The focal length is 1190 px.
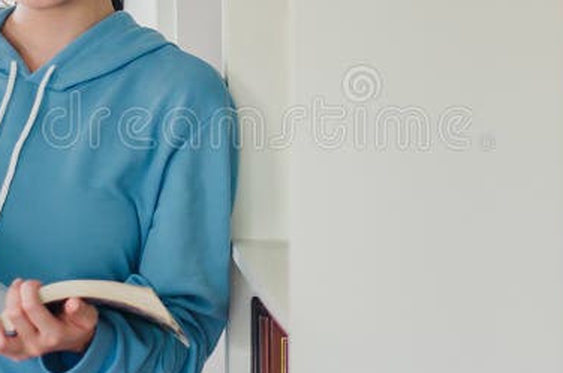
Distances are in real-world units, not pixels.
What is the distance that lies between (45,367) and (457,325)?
36 centimetres

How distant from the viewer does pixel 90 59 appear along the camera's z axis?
1.19 m

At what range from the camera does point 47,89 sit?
3.88 feet

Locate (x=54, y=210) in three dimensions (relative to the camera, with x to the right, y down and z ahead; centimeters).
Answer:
(-22, 2, 115)

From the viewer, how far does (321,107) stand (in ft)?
3.24

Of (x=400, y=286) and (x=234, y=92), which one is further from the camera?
(x=234, y=92)

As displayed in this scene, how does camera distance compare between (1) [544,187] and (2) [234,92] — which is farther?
(2) [234,92]

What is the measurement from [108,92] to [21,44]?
130 millimetres

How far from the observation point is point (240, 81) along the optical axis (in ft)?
4.13

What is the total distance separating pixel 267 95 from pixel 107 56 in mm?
175

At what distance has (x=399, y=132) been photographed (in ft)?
3.27

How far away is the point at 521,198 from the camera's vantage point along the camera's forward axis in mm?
1016

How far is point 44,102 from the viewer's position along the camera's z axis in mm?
1180

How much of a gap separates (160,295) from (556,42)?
435 millimetres

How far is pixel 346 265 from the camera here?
39.7 inches

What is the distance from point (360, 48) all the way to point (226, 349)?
50 centimetres

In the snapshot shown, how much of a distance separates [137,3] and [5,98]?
1.42m

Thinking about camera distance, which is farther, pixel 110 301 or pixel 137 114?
pixel 137 114

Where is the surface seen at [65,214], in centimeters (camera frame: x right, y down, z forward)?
(-21, 3, 115)

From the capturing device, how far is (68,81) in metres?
1.18

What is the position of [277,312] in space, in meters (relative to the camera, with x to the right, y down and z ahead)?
(0.00, 0.11, 1.06)
